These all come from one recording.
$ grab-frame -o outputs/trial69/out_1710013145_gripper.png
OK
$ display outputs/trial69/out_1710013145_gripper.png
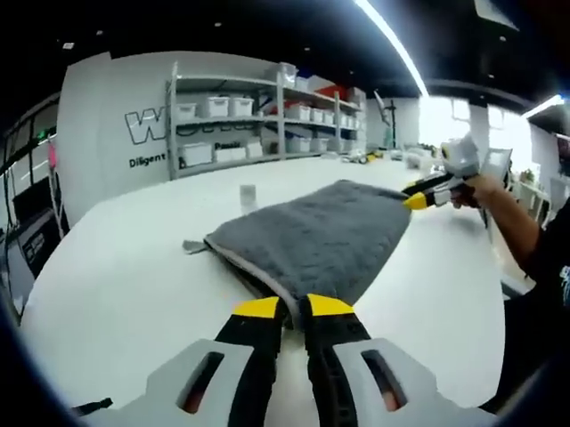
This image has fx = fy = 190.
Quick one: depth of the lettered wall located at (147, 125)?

1.757m

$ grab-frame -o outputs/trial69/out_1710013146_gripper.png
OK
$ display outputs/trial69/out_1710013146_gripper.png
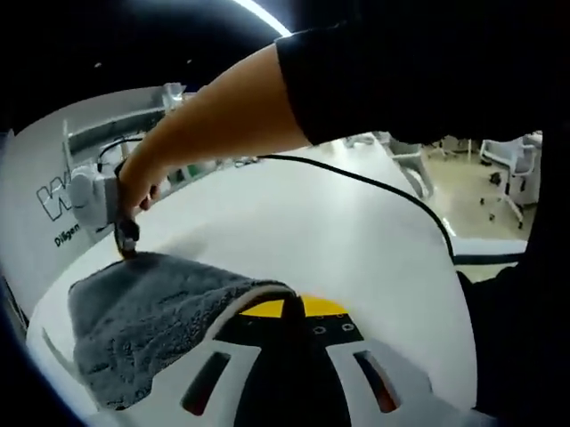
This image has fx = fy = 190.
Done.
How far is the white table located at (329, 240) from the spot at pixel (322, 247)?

0.013m

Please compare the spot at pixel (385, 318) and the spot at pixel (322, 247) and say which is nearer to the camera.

the spot at pixel (385, 318)

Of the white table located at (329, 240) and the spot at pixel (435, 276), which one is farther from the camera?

the white table located at (329, 240)

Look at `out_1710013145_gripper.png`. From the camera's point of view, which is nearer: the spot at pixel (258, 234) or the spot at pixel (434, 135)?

the spot at pixel (258, 234)

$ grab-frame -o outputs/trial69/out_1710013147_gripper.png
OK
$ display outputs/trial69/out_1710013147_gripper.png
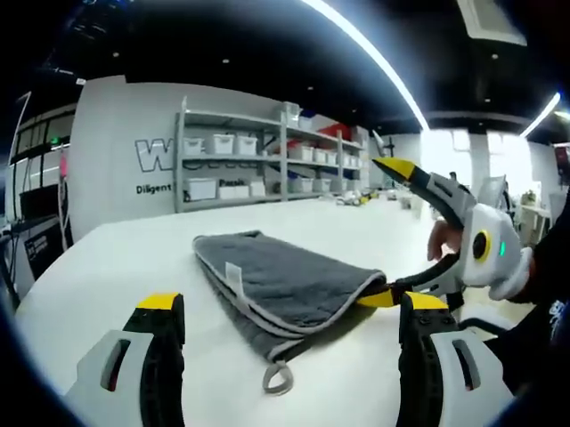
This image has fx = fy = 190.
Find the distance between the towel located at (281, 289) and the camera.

0.201m

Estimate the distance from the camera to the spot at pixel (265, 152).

2.841m

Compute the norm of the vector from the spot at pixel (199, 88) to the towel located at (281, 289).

3.281m

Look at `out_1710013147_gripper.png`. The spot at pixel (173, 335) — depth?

0.062m

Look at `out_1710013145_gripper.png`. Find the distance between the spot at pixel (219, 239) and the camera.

0.204m

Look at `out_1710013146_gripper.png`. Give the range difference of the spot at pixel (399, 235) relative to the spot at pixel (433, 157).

-2.466m

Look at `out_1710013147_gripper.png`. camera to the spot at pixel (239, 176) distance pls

2.972m

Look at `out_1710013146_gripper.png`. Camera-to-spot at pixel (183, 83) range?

2.690m

